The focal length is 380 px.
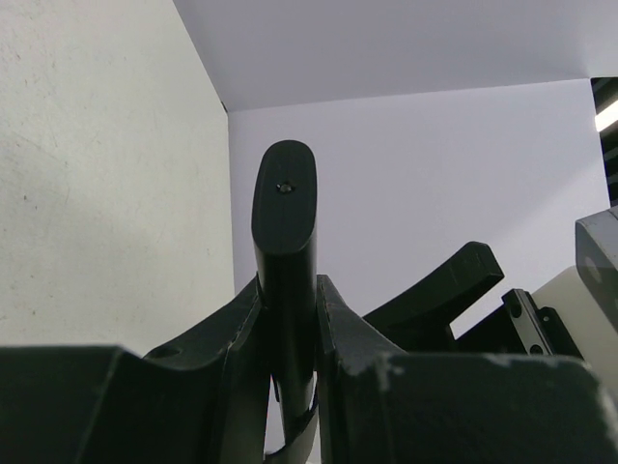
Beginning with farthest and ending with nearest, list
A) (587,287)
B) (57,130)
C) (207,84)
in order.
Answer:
1. (207,84)
2. (57,130)
3. (587,287)

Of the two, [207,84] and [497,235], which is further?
[497,235]

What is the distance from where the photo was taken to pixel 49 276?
27.6 cm

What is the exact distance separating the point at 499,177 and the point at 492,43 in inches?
11.80

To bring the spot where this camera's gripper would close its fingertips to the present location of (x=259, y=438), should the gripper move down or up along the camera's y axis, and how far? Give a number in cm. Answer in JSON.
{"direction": "down", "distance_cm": 3.4}

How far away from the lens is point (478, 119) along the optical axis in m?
0.94

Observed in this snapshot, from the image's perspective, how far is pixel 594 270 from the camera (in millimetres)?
139

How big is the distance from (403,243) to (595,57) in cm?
62.1

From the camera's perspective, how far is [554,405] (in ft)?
0.10

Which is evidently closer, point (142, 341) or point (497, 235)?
point (142, 341)

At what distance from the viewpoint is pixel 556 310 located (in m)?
0.16

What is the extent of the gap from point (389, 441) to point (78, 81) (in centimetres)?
39.8

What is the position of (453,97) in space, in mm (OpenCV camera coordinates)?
(373, -354, 960)

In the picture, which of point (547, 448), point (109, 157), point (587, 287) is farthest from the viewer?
point (109, 157)

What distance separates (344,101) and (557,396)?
1014 mm

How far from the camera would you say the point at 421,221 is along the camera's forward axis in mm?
898

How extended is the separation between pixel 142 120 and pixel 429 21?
58.7 centimetres

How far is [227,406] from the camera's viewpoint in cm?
6.0

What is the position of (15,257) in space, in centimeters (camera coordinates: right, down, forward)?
(-19.1, 1.4, 24.6)

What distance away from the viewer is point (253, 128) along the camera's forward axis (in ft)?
3.20

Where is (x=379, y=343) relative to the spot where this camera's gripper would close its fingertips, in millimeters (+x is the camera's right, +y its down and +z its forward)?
(20, 5, -69)

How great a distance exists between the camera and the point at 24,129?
0.26 metres

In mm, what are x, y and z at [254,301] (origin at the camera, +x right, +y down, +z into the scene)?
(-15, 18, 108)

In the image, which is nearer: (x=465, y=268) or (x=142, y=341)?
(x=465, y=268)

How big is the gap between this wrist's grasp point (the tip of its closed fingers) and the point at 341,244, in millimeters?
744

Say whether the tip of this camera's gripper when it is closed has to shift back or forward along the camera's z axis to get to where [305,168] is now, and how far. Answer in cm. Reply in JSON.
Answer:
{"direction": "back", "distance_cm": 6.2}

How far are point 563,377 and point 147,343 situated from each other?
444 mm
